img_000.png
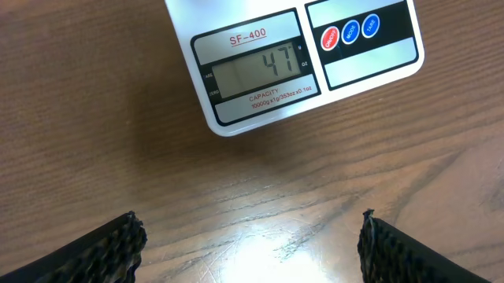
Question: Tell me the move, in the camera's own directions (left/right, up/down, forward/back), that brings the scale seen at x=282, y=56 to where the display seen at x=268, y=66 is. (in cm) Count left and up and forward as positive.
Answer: (+0.8, -0.6, -0.1)

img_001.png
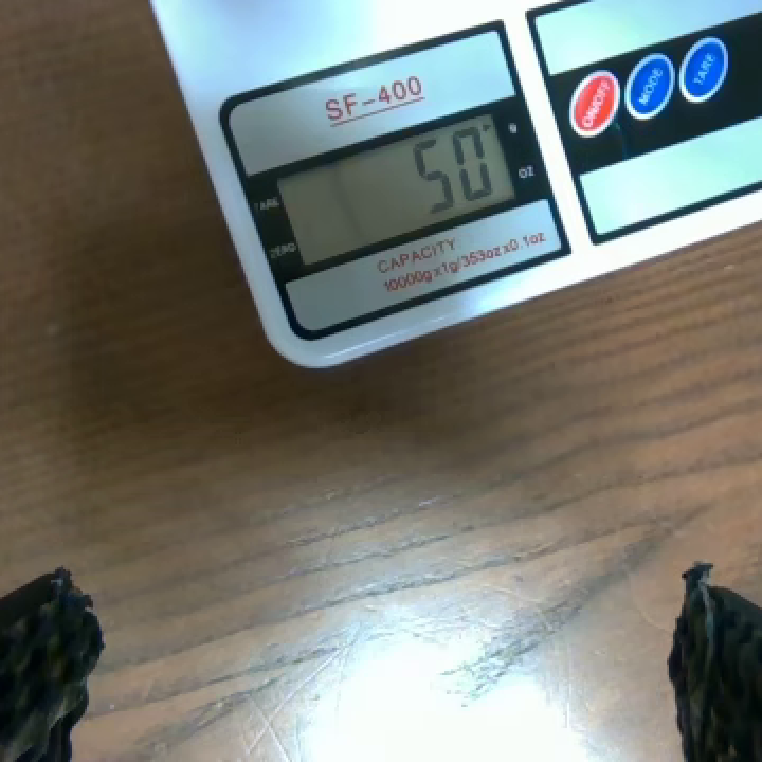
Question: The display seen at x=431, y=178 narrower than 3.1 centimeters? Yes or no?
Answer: Yes

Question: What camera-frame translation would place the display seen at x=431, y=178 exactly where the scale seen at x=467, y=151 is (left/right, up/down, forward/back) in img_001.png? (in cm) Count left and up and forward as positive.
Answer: (-0.8, +0.6, +0.1)

